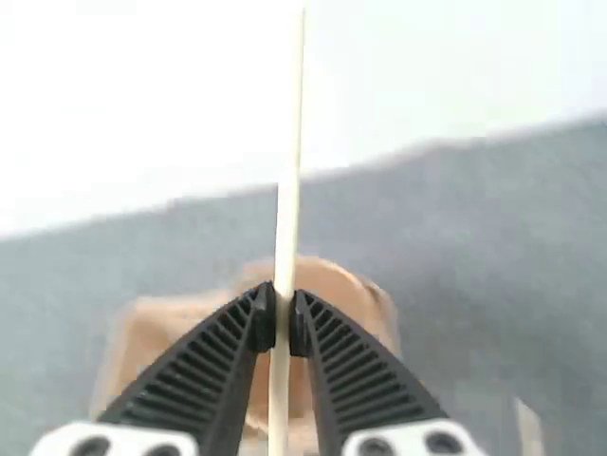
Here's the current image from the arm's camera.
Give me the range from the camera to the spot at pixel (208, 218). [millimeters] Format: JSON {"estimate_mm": 519}
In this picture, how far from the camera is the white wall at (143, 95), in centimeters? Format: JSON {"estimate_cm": 41.1}
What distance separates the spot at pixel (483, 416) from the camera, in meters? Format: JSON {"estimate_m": 0.313}
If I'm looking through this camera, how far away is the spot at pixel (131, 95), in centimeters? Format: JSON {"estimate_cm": 41.0}
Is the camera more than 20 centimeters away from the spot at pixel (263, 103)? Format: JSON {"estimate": true}
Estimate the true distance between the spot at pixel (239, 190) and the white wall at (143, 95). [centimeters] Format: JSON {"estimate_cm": 15.8}
